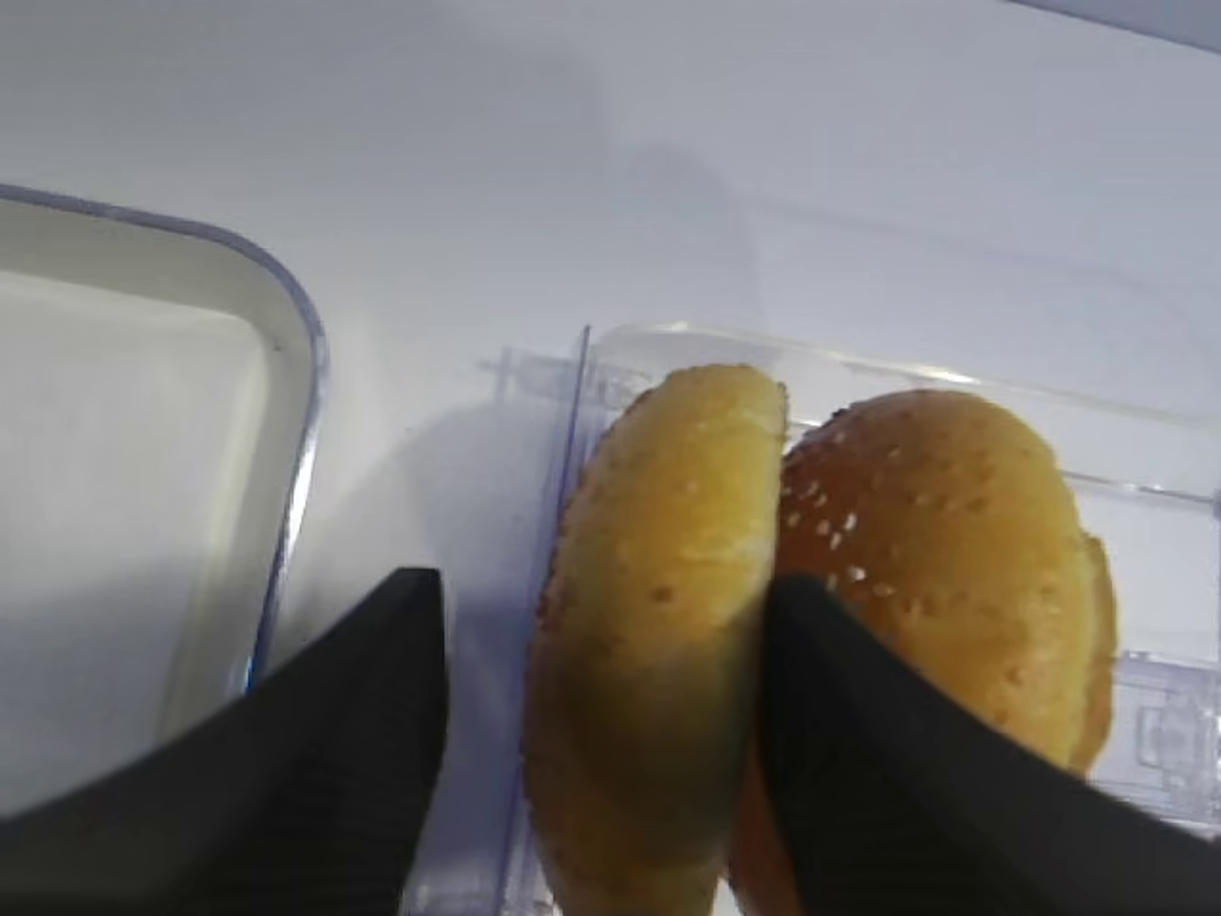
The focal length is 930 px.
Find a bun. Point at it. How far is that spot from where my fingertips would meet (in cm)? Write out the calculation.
Where the fingertips would meet: pixel (612, 620), depth ≈ 12.2 cm
Bun: pixel (645, 638), depth ≈ 11.1 cm
Ahead = object depth − fingertip depth = 11.1 − 12.2 = -1.1 cm
Right of the fingertips ≈ 0.4 cm
Down from the fingertips ≈ 0.0 cm
Distance = √(ahead² + right² + down²) = √((-1.1)² + 0.4² + 0.0²) = 1.2 cm
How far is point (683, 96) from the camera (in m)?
0.240
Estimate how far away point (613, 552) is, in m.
0.118
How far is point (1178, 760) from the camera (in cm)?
22.7
